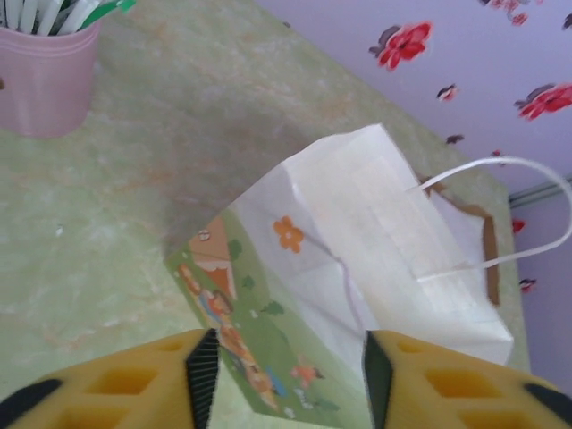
farther object (the point at x=450, y=331 | the point at x=265, y=155) = point at x=265, y=155
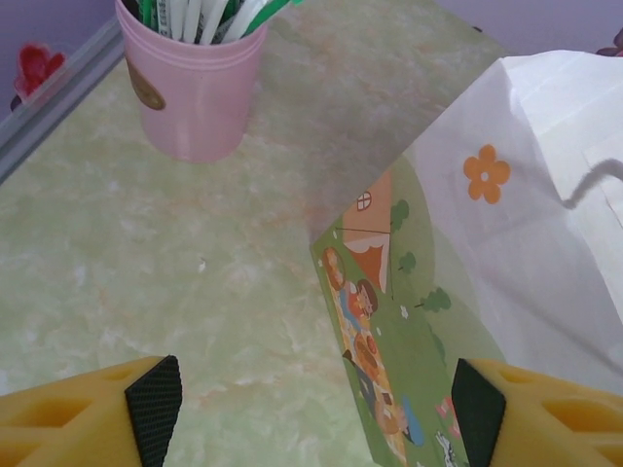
farther object (the point at x=287, y=136 | the point at x=263, y=342) = point at x=287, y=136
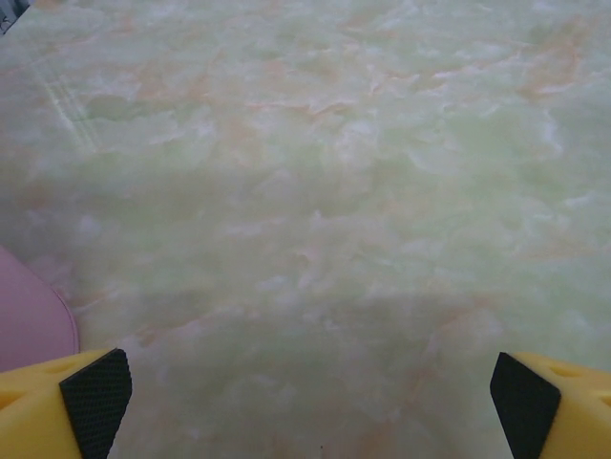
farther object (the point at x=312, y=72 | the point at x=21, y=394) = point at x=312, y=72
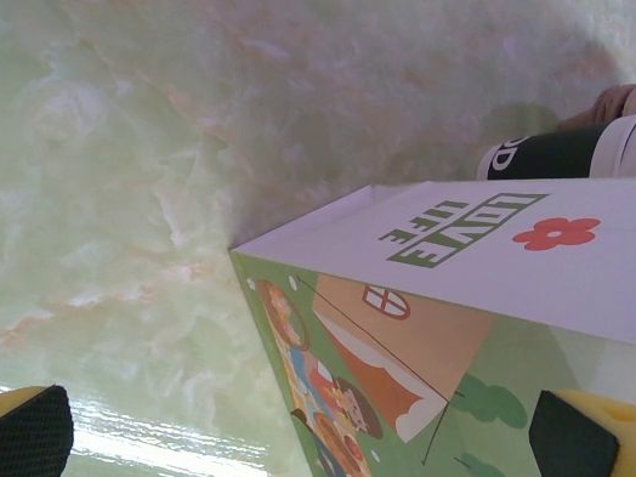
farther object (the point at x=89, y=331 | the point at x=584, y=271) = point at x=89, y=331
